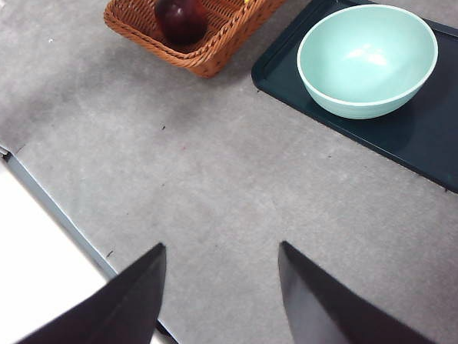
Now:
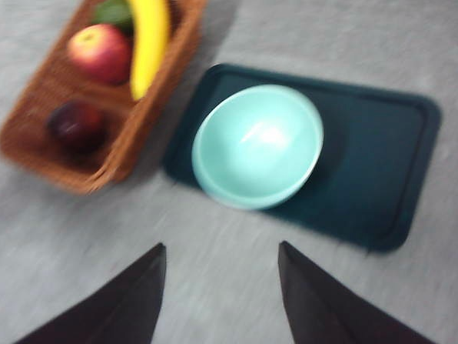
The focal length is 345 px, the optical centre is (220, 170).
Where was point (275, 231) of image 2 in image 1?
[353, 149]
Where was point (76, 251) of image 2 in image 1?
[152, 127]
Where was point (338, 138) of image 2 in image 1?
[443, 79]
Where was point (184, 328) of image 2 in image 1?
[240, 212]
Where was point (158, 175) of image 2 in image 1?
[243, 81]
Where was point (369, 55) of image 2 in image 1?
out of view
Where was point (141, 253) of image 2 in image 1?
[213, 142]
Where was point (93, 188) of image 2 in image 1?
[190, 65]
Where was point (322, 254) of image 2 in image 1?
[397, 179]
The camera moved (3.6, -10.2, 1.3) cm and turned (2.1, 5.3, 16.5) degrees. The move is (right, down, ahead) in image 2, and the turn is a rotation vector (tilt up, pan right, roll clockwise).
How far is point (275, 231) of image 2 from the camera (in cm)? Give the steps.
Same point in image 1: (353, 149)
Lens distortion: small
Corrected for the turn = (353, 149) rotated by (-2.1, -5.3, -16.5) degrees = (308, 131)
Parallax in y = 131 − 231 = -100 px
Pixels from centre = 131 − 170 = -39 px
Depth = (focal length × move down − pixels from centre × move ahead) ÷ parallax = (345 × (-10.2) − (-39) × 1.3) ÷ (-100) = (-3519 − (-50.7)) ÷ (-100) = -3468.3 ÷ (-100) = 34.7 cm
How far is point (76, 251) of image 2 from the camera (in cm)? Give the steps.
Same point in image 1: (152, 127)
Lens distortion: small
Corrected for the turn = (152, 127) rotated by (-2.1, -5.3, -16.5) degrees = (111, 165)
Parallax in y = 165 − 251 = -86 px
Pixels from centre = 165 − 170 = -5 px
Depth = (focal length × move down − pixels from centre × move ahead) ÷ parallax = (345 × (-10.2) − (-5) × 1.3) ÷ (-86) = (-3519 − (-6.5)) ÷ (-86) = -3512.5 ÷ (-86) = 40.8 cm
